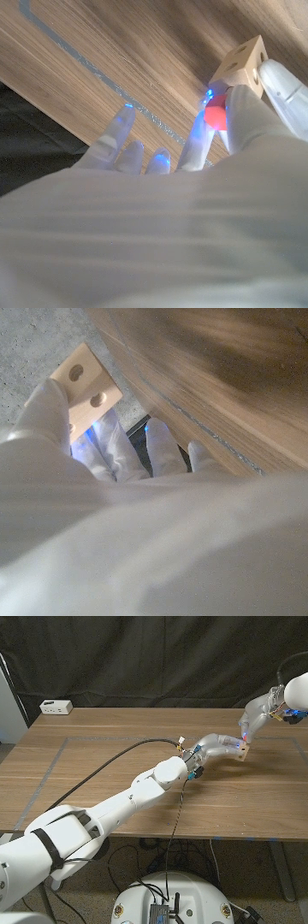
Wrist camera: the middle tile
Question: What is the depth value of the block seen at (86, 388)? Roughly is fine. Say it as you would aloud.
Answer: Thirteen centimetres

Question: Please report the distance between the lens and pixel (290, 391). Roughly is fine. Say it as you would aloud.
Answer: Sixteen centimetres

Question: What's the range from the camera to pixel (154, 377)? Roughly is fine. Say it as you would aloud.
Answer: Forty-two centimetres

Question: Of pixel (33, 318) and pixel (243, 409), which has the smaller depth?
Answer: Pixel (243, 409)

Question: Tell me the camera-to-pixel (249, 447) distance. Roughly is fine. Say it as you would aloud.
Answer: Twenty-eight centimetres

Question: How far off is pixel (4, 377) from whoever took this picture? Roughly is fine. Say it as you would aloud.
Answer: Fifty-five centimetres

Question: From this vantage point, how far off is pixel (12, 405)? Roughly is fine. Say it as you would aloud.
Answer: Sixty centimetres

